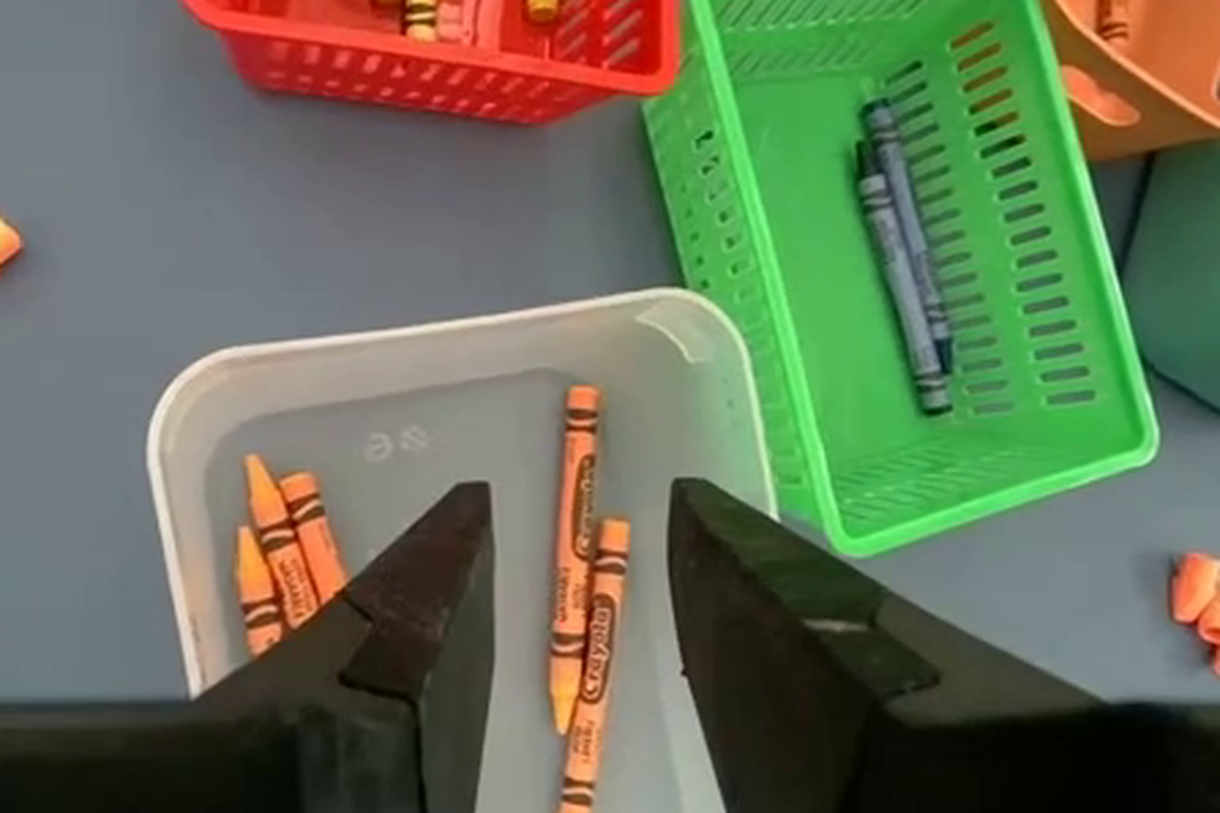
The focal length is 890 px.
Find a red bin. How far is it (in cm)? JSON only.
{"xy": [315, 39], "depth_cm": 18.8}
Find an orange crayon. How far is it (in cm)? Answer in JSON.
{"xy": [277, 544], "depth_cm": 21.8}
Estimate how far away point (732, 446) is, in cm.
20.2
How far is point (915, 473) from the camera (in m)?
0.255
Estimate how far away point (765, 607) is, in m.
0.076
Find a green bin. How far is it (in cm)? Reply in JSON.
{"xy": [831, 25], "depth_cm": 25.6}
